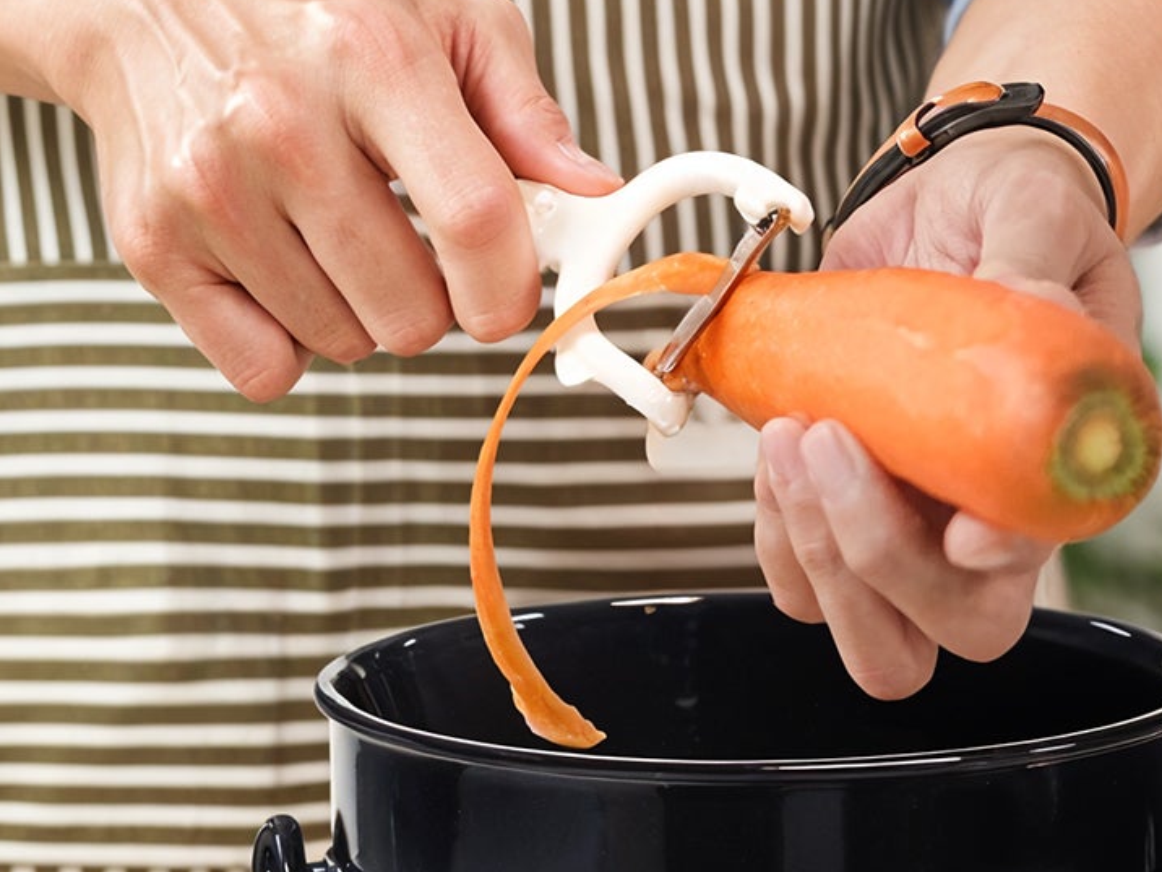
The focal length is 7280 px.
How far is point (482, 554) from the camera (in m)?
1.579
